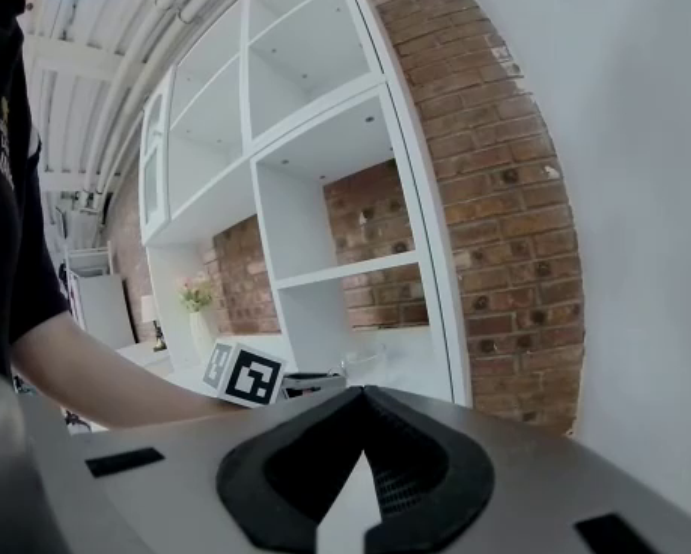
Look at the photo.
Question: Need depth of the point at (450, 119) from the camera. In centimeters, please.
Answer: 48.9 cm.

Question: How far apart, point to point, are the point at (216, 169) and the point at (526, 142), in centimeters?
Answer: 99.7 cm.

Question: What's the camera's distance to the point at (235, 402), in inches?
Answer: 8.6 in.

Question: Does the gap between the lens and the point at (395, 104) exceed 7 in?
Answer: Yes.

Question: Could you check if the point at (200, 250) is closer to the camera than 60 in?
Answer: Yes.

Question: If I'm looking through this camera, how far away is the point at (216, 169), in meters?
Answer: 0.760 m.

